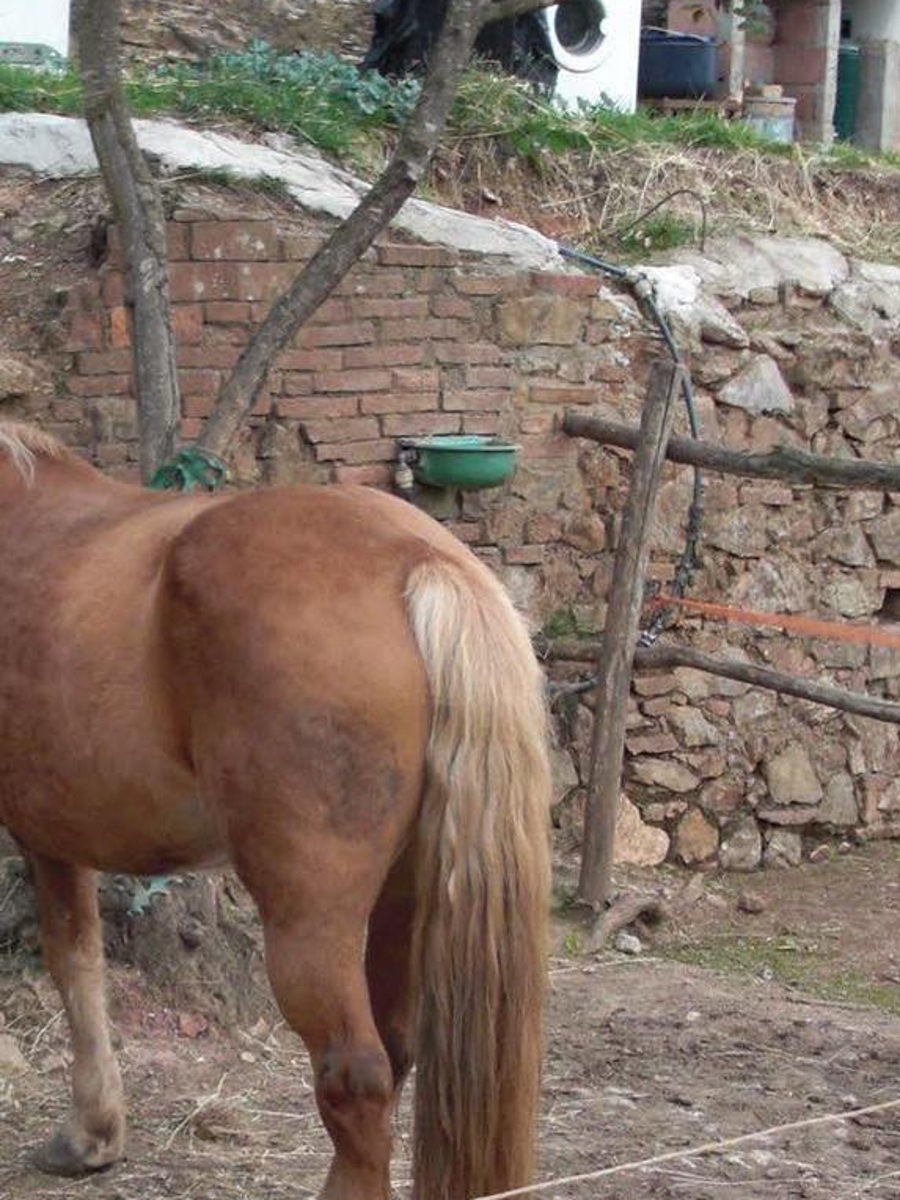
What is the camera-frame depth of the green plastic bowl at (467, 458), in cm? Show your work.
Edges: (405, 453), (518, 454)
Actual size across the view ≈ 35.1 cm
Size in pixels = √((518 − 405)² + (454 − 453)²) = 113 px
Focal length ≈ 2500 px
Distance from the camera = focal length × actual size ÷ size in pixels = 2500 × 35.1 ÷ 113 = 776.5 cm
